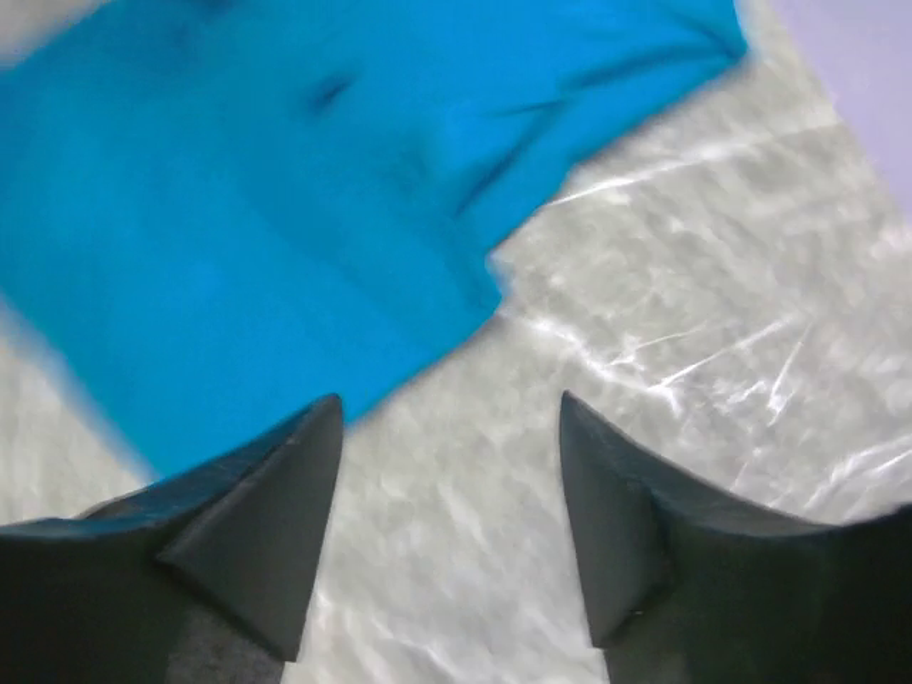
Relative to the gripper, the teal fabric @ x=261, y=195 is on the left.
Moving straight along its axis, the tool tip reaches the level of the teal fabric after 6 inches.
